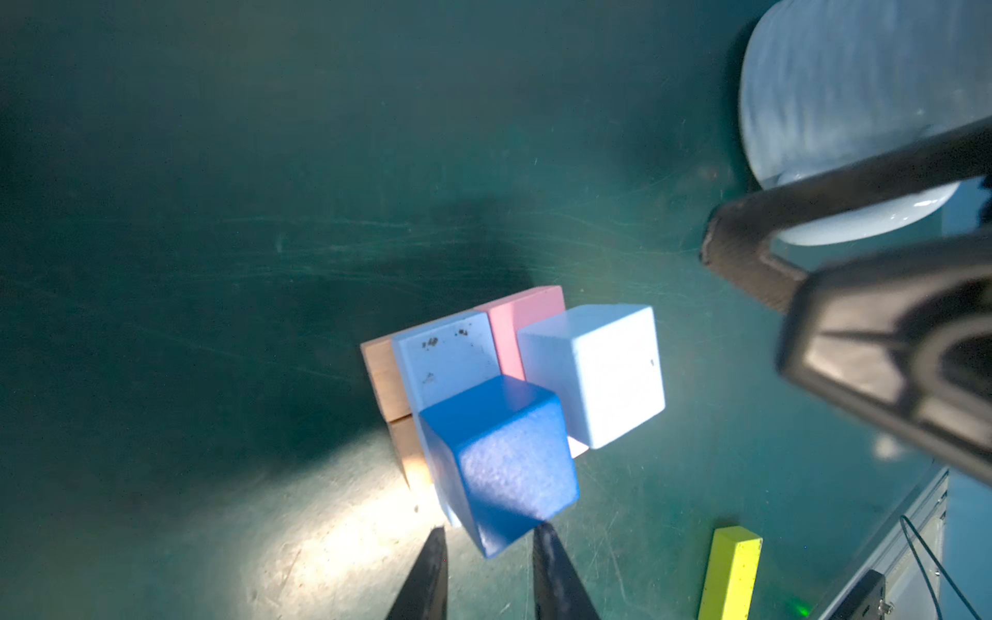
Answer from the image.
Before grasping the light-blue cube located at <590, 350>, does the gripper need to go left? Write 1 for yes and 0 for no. 0
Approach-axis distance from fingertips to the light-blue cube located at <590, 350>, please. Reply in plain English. The forward offset of the light-blue cube located at <590, 350> from the gripper's fingertips along the gripper's axis is 1.8 cm.
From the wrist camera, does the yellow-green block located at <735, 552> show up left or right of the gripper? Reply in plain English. To bring the tool in line with the yellow-green block located at <735, 552>, nudge it right.
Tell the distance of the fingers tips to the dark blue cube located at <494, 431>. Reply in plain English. The distance separating the dark blue cube located at <494, 431> from the fingertips is 3.4 cm.
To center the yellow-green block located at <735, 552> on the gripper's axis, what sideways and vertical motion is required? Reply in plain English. To center the yellow-green block located at <735, 552> on the tool axis, the gripper moves 15.7 cm right and 12.0 cm down.
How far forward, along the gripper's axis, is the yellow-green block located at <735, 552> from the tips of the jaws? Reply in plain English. The forward distance from the fingertips along the approach axis to the yellow-green block located at <735, 552> is 7.7 cm.
